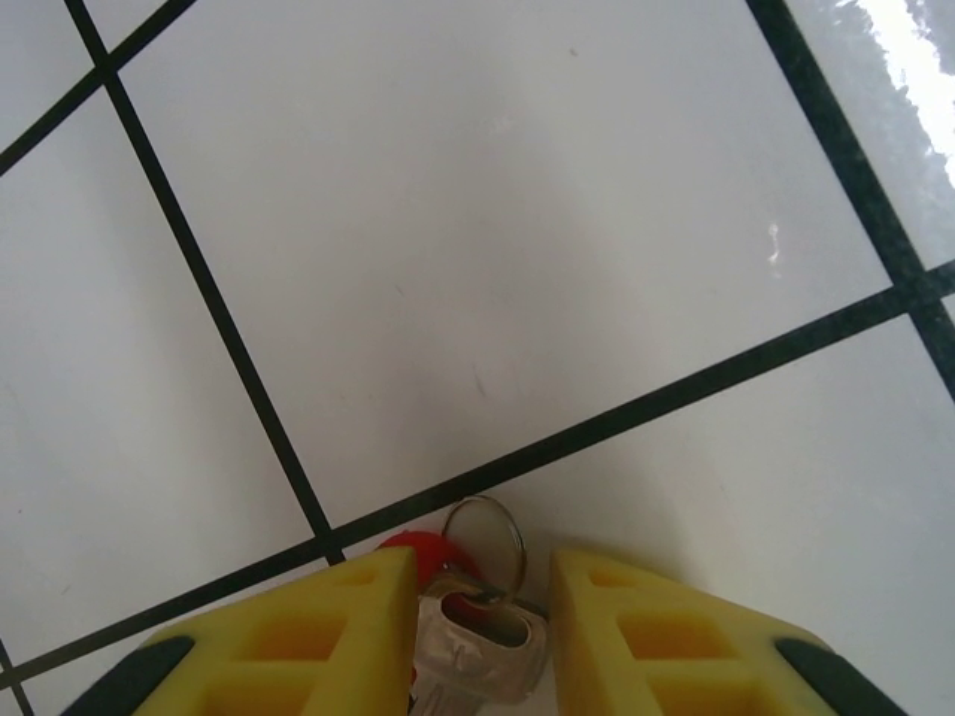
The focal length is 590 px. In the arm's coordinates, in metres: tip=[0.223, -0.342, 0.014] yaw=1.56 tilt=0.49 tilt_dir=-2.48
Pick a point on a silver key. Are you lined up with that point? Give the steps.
Silver key: at (488, 660)
Going straight down, the gripper lands at: (493, 562)
Gap right in the image ≈ 0.001 m
Gap up in the image ≈ -0.014 m
Image right, in the arm's axes = (cos(yaw), sin(yaw)) = (cos(1.56), sin(1.56)) = (0.011, 1.000)
Image up, in the arm's axes = (-sin(yaw), cos(yaw)) = (-1.000, 0.011)
Move = gap right × image right + gap up × image up = 0.001 × (0.011, 1.000) + (-0.014) × (-1.000, 0.011) = (0.014, 0.001) m
New position = tip + move = (0.223, -0.342) + (0.014, 0.001) = (0.237, -0.341) m
Distance to move = √(0.014² + 0.001²) = 0.014 m
Lined up (within 0.02 m)? 0.014 < 0.02, so yes
